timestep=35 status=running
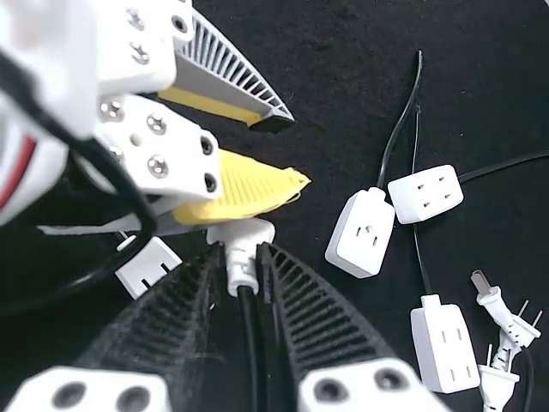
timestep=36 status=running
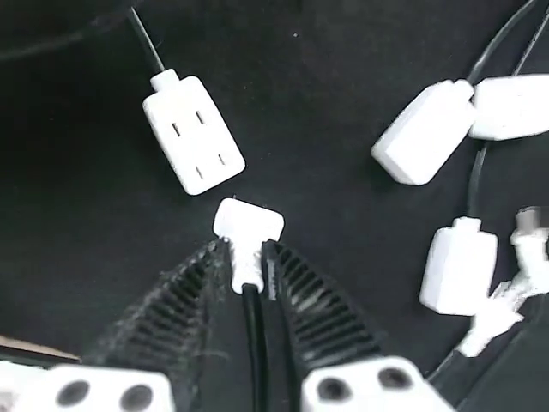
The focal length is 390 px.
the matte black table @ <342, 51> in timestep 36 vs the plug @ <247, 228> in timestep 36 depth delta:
59 millimeters
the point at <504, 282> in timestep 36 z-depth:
253 millimeters
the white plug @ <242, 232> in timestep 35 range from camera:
136 millimeters
